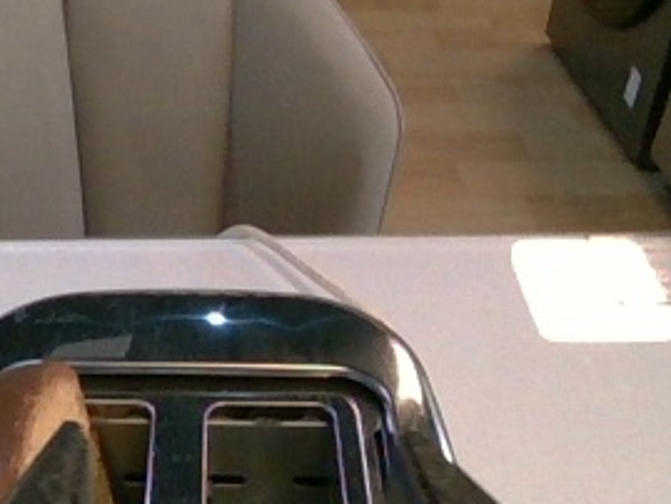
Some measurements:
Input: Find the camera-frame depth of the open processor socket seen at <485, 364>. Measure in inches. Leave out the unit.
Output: Not in the image
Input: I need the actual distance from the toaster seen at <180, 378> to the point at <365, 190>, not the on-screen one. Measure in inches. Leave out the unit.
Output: 21.7
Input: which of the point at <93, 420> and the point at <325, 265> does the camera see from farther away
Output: point at <325, 265>
